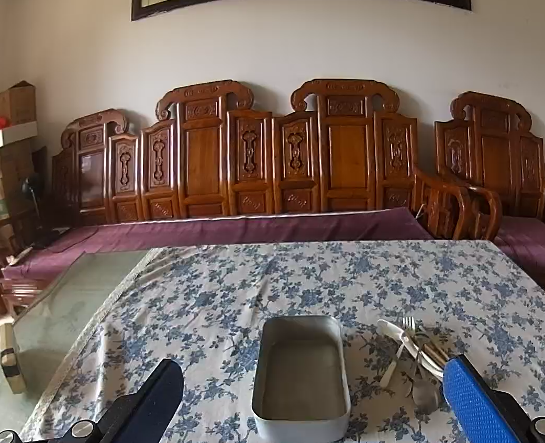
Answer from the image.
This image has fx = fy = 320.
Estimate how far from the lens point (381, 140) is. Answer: 1.5 m.
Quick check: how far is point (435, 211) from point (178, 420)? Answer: 1.2 m.
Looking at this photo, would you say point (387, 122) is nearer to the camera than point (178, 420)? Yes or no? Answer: No.
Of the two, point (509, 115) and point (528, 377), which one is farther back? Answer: Point (509, 115).
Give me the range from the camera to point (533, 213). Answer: 1.4 m.
